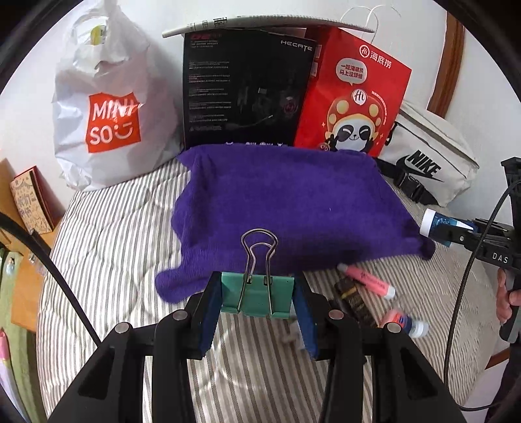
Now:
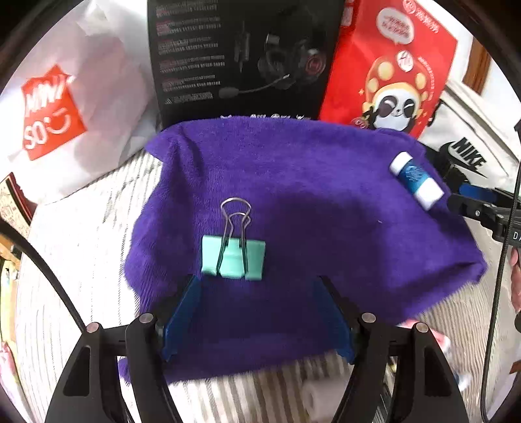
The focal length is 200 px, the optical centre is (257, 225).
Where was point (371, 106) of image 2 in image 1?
[332, 134]
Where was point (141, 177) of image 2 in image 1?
[171, 179]
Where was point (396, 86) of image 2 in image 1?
[352, 117]
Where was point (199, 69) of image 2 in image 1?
[214, 109]
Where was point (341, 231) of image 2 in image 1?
[301, 212]
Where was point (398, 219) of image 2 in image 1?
[346, 209]
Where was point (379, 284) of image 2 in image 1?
[327, 243]
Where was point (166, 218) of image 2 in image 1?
[197, 196]
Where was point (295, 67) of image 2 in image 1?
[277, 109]
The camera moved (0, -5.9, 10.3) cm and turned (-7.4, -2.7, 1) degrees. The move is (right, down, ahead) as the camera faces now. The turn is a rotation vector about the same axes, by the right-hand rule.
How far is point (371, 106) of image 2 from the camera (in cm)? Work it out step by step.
Same point in image 1: (332, 134)
Lens distortion: too large to triangulate
Depth by eye ~ 20.4 cm
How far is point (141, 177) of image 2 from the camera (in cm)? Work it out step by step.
Same point in image 1: (171, 179)
Lens distortion: too large to triangulate
Depth by eye ~ 18.9 cm
